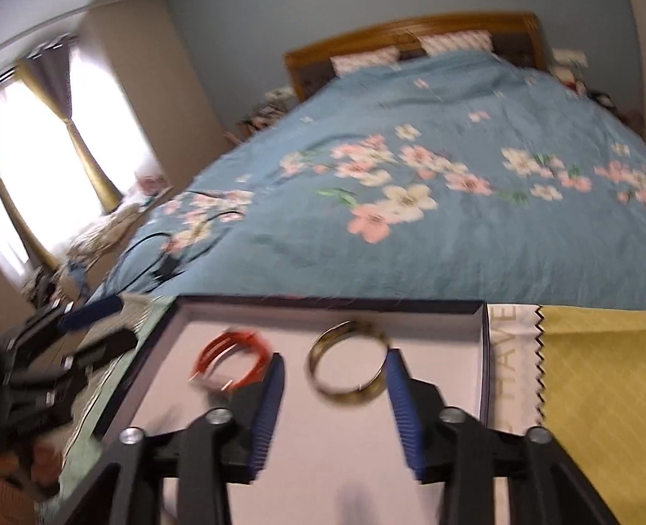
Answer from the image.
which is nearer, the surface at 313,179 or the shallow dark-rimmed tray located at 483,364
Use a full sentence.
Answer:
Of the surface at 313,179 and the shallow dark-rimmed tray located at 483,364, the shallower in depth is the shallow dark-rimmed tray located at 483,364.
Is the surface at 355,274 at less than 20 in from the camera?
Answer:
Yes.
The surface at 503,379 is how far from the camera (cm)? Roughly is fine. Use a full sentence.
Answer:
Along the camera's viewing axis, the surface at 503,379 is 16 cm out.
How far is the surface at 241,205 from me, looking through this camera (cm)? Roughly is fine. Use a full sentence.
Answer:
The distance from the camera to the surface at 241,205 is 84 cm.
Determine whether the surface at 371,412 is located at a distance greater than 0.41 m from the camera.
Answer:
No.
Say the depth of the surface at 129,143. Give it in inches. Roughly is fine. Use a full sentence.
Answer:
In this image, the depth of the surface at 129,143 is roughly 81 in.
